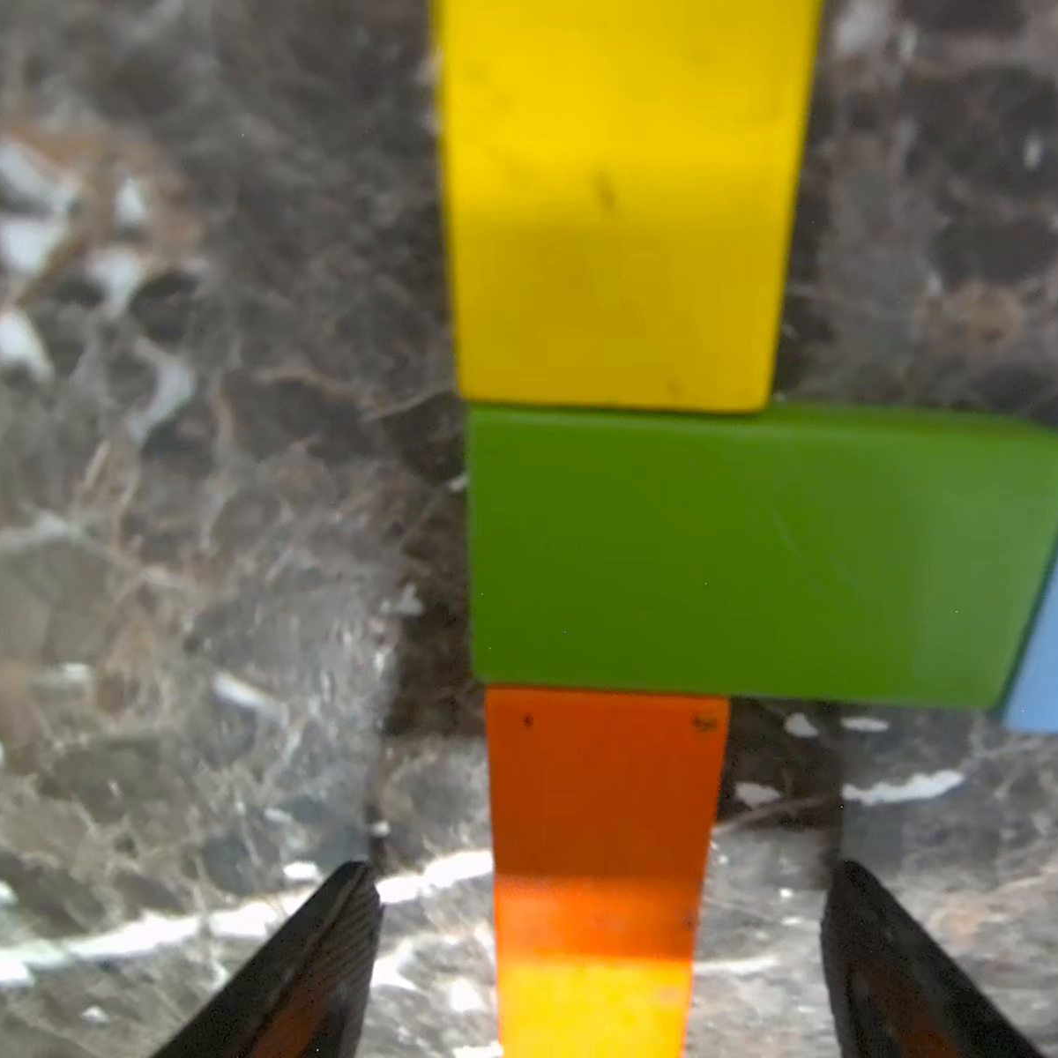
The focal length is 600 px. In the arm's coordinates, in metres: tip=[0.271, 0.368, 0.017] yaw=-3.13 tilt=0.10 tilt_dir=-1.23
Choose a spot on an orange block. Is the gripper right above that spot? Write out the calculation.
Orange block: at (606, 805)
Going straight down, the gripper lands at: (599, 878)
Offset right in the image: about 0.001 m
Offset up in the image: about 0.027 m
Image right, in the arm's axes = (cos(yaw), sin(yaw)) = (cos(-3.13), sin(-3.13)) = (-1.000, -0.012)
Image up, in the arm's axes = (-sin(yaw), cos(yaw)) = (0.012, -1.000)
Move = offset right * image right + offset up * image up = 0.001 * (-1.000, -0.012) + 0.027 * (0.012, -1.000) = (-0.001, -0.027) m
New position = tip + move = (0.271, 0.368) + (-0.001, -0.027) = (0.270, 0.341) m
Distance to move = sqrt((-0.001)^2 + (-0.027)^2) = 0.027 m
Lined up (within 0.02 m)? 0.027 >= 0.02, so no
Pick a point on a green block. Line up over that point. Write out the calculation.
Green block: at (754, 557)
Going straight down, the gripper lands at: (599, 878)
Offset right in the image: about 0.016 m
Offset up in the image: about 0.059 m
Image right, in the arm's axes = (cos(yaw), sin(yaw)) = (cos(-3.13), sin(-3.13)) = (-1.000, -0.012)
Image up, in the arm's axes = (-sin(yaw), cos(yaw)) = (0.012, -1.000)
Move = offset right * image right + offset up * image up = 0.016 * (-1.000, -0.012) + 0.059 * (0.012, -1.000) = (-0.015, -0.059) m
New position = tip + move = (0.271, 0.368) + (-0.015, -0.059) = (0.256, 0.309) m
Distance to move = sqrt((-0.015)^2 + (-0.059)^2) = 0.061 m
Lined up before the move (within 0.02 m)? 0.061 >= 0.02, so no
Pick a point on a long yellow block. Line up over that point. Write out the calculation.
Long yellow block: at (620, 201)
Going straight down, the gripper lands at: (599, 878)
Offset right in the image: about 0.001 m
Offset up in the image: about 0.089 m
Image right, in the arm's axes = (cos(yaw), sin(yaw)) = (cos(-3.13), sin(-3.13)) = (-1.000, -0.012)
Image up, in the arm's axes = (-sin(yaw), cos(yaw)) = (0.012, -1.000)
Move = offset right * image right + offset up * image up = 0.001 * (-1.000, -0.012) + 0.089 * (0.012, -1.000) = (0.000, -0.089) m
New position = tip + move = (0.271, 0.368) + (0.000, -0.089) = (0.271, 0.279) m
Distance to move = sqrt(0.000^2 + (-0.089)^2) = 0.089 m
Lined up before the move (within 0.02 m)? 0.089 >= 0.02, so no
